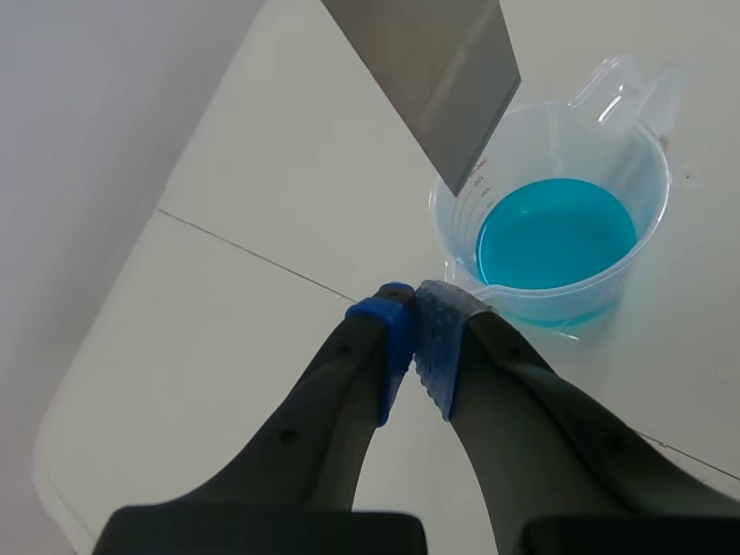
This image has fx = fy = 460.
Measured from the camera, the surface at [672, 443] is 21.2 centimeters away.
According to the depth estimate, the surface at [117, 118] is 50.7 centimeters from the camera.
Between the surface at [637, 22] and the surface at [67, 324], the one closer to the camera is the surface at [637, 22].
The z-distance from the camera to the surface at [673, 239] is 23.7 centimeters.
